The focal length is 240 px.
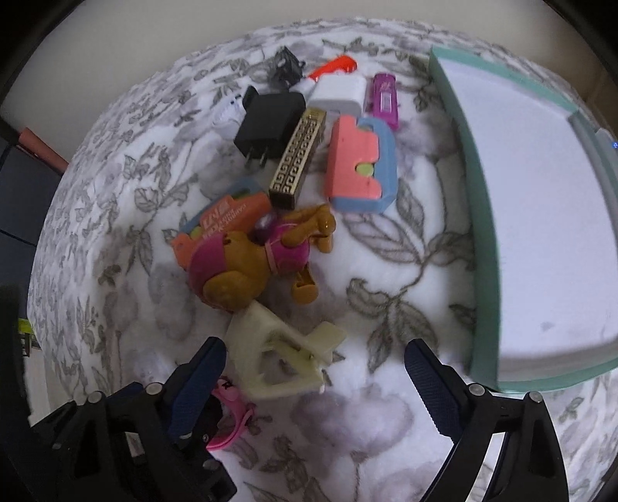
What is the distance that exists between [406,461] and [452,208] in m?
0.155

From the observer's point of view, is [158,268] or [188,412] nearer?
[188,412]

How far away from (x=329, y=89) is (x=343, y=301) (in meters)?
0.151

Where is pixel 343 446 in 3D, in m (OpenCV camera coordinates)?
(0.017, 0.098, 0.107)

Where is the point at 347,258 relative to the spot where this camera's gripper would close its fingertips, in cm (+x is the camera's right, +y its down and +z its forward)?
(1.8, -4.4, 0.3)

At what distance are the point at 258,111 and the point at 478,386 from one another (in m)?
0.204

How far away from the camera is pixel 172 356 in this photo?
13.9cm

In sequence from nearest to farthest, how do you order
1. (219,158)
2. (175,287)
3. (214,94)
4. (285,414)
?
(285,414) < (175,287) < (219,158) < (214,94)

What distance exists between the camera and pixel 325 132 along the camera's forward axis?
0.154 m

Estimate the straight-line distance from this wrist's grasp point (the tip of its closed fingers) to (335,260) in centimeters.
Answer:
4.4

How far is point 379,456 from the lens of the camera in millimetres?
101

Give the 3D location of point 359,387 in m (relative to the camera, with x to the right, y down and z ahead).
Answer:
(0.024, 0.061, 0.114)

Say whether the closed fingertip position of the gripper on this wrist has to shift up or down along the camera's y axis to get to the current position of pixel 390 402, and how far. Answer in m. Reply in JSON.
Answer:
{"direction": "down", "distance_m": 0.033}

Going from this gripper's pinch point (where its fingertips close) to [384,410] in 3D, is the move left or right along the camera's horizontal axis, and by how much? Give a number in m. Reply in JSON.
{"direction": "right", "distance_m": 0.037}

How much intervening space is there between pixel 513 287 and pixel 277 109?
0.194m

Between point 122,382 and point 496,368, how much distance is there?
26.4cm

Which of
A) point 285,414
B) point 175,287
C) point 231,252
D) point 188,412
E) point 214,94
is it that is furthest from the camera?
point 214,94

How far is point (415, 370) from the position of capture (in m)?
0.096

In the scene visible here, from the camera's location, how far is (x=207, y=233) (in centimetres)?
13.1

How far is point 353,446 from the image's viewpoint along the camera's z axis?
0.347 ft

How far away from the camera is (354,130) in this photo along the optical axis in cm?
13.0

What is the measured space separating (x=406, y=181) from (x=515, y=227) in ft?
0.269

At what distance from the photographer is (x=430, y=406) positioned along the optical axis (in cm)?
7.8

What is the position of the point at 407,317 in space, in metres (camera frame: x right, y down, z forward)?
(0.050, 0.024, 0.118)

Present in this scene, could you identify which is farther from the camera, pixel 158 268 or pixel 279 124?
pixel 158 268

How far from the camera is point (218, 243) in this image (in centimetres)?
9.8

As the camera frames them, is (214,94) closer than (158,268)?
No
